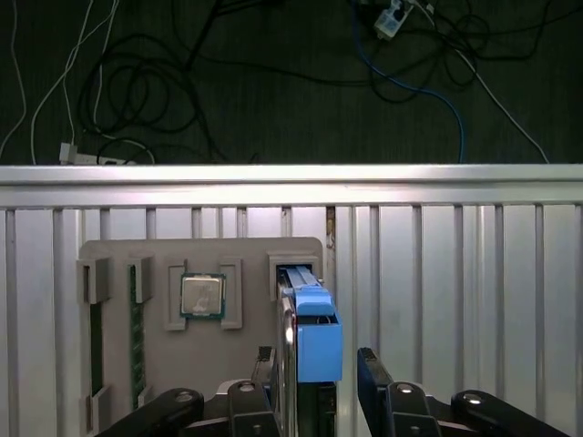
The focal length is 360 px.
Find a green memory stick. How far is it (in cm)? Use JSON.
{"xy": [96, 341], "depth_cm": 29.7}
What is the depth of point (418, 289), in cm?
33.2
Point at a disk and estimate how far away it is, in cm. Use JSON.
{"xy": [316, 319], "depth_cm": 16.8}
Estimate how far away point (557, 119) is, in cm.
122.0
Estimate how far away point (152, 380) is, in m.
0.308
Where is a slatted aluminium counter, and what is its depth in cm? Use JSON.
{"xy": [437, 274], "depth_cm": 33.3}
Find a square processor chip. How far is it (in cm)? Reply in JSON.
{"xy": [202, 295], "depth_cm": 29.9}
